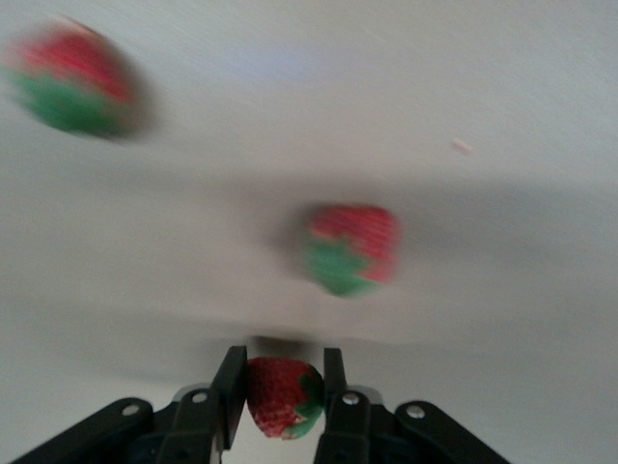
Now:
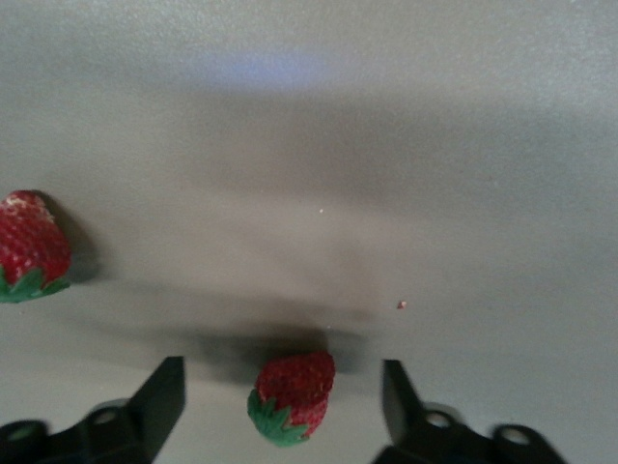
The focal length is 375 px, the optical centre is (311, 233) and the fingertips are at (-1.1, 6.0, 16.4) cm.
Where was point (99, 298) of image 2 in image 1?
[151, 155]
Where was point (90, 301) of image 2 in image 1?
[141, 159]
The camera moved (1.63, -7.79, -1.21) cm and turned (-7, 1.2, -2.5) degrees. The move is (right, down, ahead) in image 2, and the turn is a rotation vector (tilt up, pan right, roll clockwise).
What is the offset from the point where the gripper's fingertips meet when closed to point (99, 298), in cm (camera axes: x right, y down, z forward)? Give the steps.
In image 1: (151, 155)
Lens distortion: small
With the camera's turn undone = (151, 155) rotated by (7, -1.2, 2.5) degrees = (141, 97)
Parallax in y = 97 - 298 = -201 px
Pixels from centre = 97 - 233 = -136 px
Depth = (focal length × move down - pixels from centre × move ahead) / parallax = (375 × (-7.79) - (-136) × (-1.21)) / (-201) = (-2921.25 - 164.56) / (-201) = -3085.81 / (-201) = 15.4 cm
Right of the camera = (x - centre x) × depth / focal length = (99 - 311) × 15.4 / 375 = -8.7 cm
Down from the camera = (y - centre y) × depth / focal length = (298 - 233) × 15.4 / 375 = 2.7 cm
Offset = (right, down, depth) - fingertips = (-8.7, 2.7, 15.4) - (-1.1, 6.0, 16.4) = (-7.6, -3.3, -1.0) cm
Would the fingertips close on that exact spot? no
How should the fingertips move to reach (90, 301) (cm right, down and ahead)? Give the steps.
In image 1: (141, 159)
Lens distortion: small
With the camera's turn undone = (141, 159) rotated by (7, -1.2, 2.5) degrees = (130, 101)
Parallax in y = 101 - 301 = -200 px
Pixels from centre = 101 - 233 = -132 px
Depth = (focal length × move down - pixels from centre × move ahead) / parallax = (375 × (-7.79) - (-132) × (-1.21)) / (-200) = (-2921.25 - 159.72) / (-200) = -3080.97 / (-200) = 15.4 cm
Right of the camera = (x - centre x) × depth / focal length = (90 - 311) × 15.4 / 375 = -9.1 cm
Down from the camera = (y - centre y) × depth / focal length = (301 - 233) × 15.4 / 375 = 2.8 cm
Offset = (right, down, depth) - fingertips = (-9.1, 2.8, 15.4) - (-1.1, 6.0, 16.4) = (-8.0, -3.2, -1.0) cm
Would the fingertips close on that exact spot? no
